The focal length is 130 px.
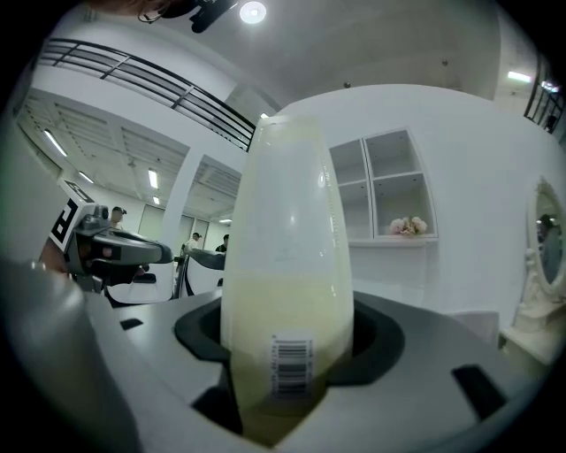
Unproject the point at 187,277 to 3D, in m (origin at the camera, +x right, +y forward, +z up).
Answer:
(-0.745, 0.850, -0.419)

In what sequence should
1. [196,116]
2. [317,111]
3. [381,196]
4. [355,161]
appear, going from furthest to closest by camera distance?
[196,116], [317,111], [355,161], [381,196]

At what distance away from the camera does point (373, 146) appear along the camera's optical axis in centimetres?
65.4

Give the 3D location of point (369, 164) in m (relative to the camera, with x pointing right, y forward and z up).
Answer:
(0.454, 0.619, 0.317)

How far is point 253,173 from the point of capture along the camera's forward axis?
0.295 ft

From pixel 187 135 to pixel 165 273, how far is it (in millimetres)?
1702

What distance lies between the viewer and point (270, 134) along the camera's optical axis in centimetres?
10.5

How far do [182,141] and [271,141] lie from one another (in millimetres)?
2031

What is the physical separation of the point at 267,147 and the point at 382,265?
0.840 metres

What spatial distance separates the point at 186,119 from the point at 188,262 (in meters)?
1.920

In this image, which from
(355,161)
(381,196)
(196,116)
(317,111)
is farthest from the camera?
(196,116)

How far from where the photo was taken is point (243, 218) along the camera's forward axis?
7.8 centimetres

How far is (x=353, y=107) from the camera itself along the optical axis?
101.1cm

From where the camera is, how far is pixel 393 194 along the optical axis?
632mm

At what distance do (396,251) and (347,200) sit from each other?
433 mm

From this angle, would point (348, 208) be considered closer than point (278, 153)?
No

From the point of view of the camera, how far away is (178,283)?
0.854 meters

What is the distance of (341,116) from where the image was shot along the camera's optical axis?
1072mm

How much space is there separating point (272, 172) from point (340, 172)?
101.5cm

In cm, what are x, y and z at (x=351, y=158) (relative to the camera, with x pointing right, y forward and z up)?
(45.9, 81.9, 44.3)

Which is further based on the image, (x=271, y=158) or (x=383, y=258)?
(x=383, y=258)

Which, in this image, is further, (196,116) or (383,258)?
(196,116)

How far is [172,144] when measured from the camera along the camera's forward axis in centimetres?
131.8
